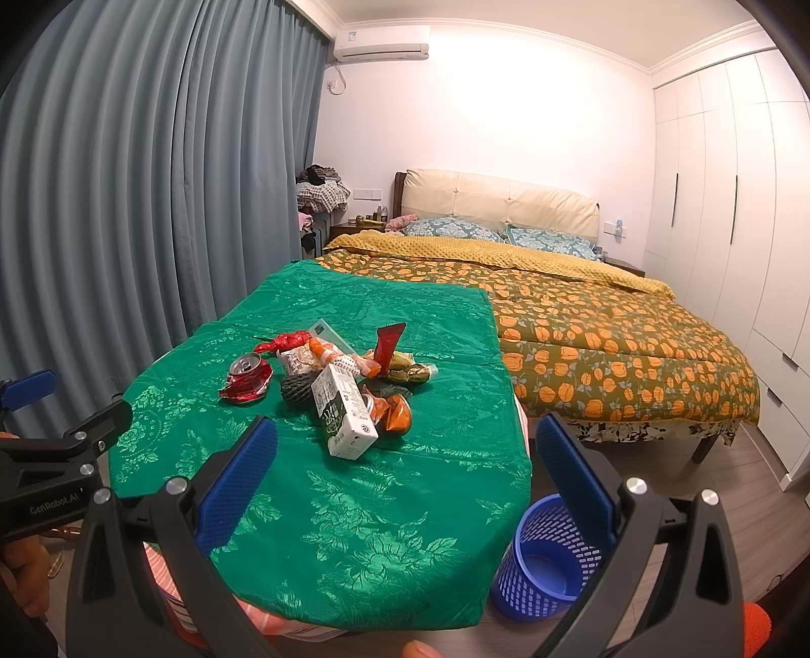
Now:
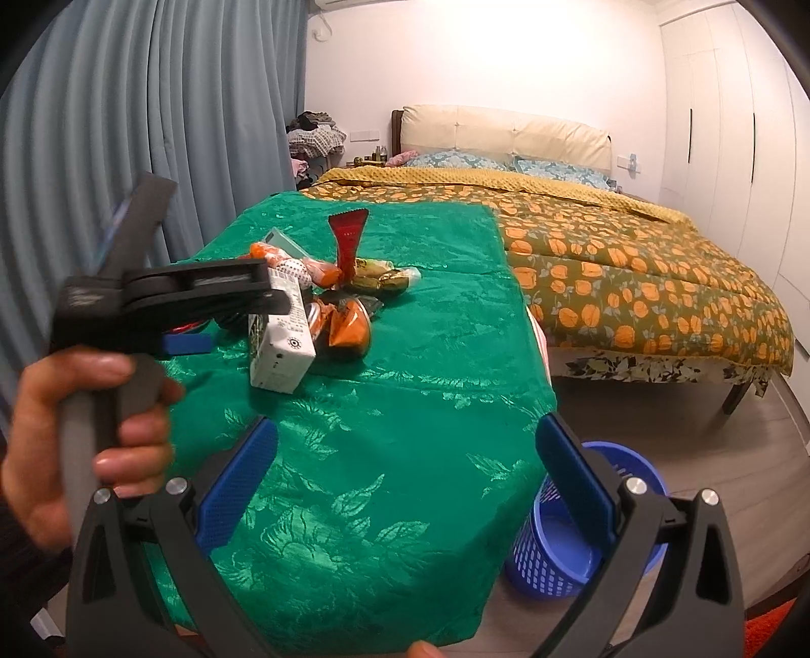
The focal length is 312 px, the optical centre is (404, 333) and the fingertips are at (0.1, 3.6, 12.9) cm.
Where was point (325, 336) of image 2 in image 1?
[383, 423]
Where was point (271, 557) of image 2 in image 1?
[363, 564]
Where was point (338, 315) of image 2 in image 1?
[391, 408]
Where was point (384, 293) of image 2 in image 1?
[411, 384]
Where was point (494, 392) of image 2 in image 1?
[492, 460]
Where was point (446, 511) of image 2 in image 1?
[466, 532]
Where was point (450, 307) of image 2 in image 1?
[458, 395]
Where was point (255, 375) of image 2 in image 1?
[335, 448]
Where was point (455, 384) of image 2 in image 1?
[466, 455]
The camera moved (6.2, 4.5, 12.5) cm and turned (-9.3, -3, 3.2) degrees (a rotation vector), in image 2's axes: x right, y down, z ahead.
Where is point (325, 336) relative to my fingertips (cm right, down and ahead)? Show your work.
In image 1: (383, 423)
Lens distortion: small
With the camera's turn undone = (383, 423) rotated by (9.3, 3, -3.2) degrees = (403, 371)
Parallax in x = 403 - 325 = 78 px
Pixels from centre = 403 - 404 = -1 px
Depth = (focal length * move right - pixels from centre * move ahead) / parallax = (312 * 6.2 - (-1) * 12.5) / 78 = (1934.4 - (-12.5)) / 78 = 1946.9 / 78 = 25.0 cm
Right of the camera: about -6.5 cm
Down from the camera: about 0.2 cm
Offset = (right, down, depth) - fingertips = (-6.5, 0.2, 25.0) - (0.1, 3.6, 12.9) = (-6.6, -3.4, 12.1) cm
Would the fingertips close on that exact spot? no
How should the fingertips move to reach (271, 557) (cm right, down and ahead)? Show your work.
In image 1: (363, 564)
Lens distortion: too large to triangulate
Depth by eye: about 13.1 cm
Right of the camera: about -7.6 cm
Down from the camera: about 12.8 cm
Offset = (right, down, depth) - fingertips = (-7.6, 12.8, 13.1) - (0.1, 3.6, 12.9) = (-7.7, 9.2, 0.2) cm
Would the fingertips close on that exact spot? no
